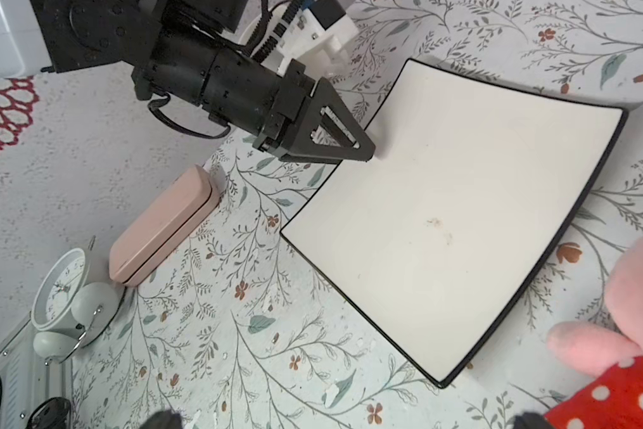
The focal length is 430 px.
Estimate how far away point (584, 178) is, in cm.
29.8
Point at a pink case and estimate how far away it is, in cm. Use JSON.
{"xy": [159, 229], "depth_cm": 52.6}
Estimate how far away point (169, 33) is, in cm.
33.8
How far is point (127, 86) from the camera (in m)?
0.589
